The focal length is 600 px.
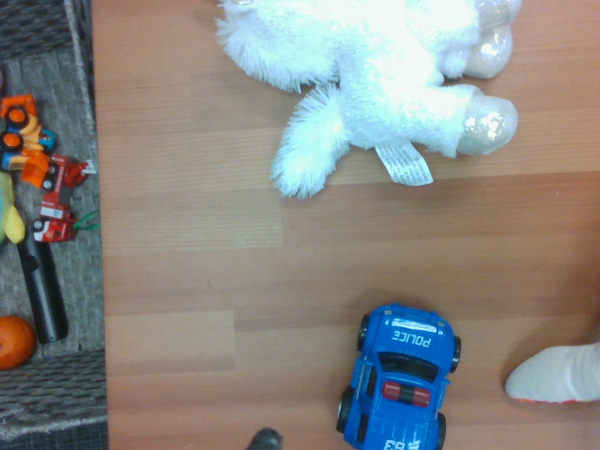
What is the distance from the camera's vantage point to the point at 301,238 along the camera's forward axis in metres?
0.44

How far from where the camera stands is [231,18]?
414 millimetres

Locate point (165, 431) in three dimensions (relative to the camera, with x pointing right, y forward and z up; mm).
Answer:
(-96, 437, -148)

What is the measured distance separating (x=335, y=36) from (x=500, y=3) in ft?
0.35

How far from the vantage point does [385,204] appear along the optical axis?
0.43 metres

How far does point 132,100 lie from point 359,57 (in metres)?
0.17

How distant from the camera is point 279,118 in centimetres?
44.0

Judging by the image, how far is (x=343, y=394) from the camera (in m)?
0.41

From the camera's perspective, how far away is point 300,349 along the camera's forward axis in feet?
1.43

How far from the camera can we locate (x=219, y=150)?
442mm

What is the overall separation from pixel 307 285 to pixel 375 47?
0.17 m

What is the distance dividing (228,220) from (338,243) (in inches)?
3.21

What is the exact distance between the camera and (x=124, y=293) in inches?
17.39

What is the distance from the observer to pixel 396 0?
38.2cm

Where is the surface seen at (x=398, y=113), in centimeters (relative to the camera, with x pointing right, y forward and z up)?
(6.3, 38.6, 7.2)

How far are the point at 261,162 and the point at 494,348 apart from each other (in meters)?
0.21

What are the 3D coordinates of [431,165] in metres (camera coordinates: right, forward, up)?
(0.095, 0.435, 0.043)

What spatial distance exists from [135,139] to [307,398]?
22.6 centimetres
